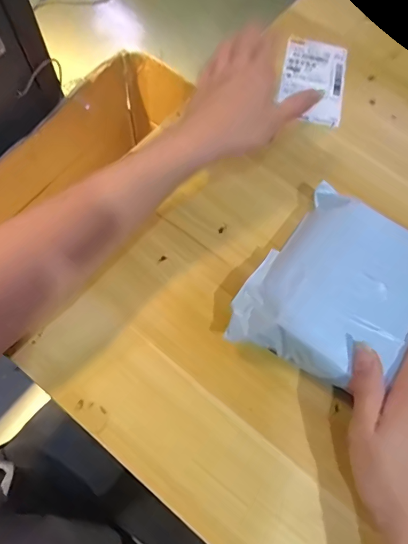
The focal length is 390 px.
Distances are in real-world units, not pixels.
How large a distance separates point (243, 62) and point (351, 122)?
16.6 cm

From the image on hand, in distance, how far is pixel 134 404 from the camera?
336 millimetres

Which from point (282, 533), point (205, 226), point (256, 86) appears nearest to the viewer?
point (282, 533)

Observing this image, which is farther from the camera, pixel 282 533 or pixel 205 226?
pixel 205 226

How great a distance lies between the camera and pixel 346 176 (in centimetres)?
43.8

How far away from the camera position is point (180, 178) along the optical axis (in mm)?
356

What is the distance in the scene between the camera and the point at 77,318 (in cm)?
36.7

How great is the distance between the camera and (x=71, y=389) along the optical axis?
0.338 m

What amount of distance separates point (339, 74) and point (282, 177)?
0.579ft

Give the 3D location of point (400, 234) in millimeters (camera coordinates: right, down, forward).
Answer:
(172, -33, 343)

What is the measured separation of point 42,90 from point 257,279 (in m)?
0.589

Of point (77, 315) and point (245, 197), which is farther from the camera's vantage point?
point (245, 197)

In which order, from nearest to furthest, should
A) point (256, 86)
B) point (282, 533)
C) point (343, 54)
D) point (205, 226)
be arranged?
point (282, 533) < point (256, 86) < point (205, 226) < point (343, 54)

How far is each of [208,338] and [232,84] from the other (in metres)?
0.230

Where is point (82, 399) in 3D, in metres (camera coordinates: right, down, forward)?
(-0.104, 0.109, 0.336)

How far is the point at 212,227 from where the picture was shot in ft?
1.321

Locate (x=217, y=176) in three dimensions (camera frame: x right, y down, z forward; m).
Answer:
(0.014, -0.103, 0.423)

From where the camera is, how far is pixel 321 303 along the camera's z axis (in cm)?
31.9

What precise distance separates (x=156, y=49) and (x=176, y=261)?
4.982 feet

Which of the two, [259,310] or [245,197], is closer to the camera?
[259,310]

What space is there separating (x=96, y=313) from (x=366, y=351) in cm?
23.6

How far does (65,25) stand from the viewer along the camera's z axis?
1.520 meters

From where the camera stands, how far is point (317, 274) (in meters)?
0.330
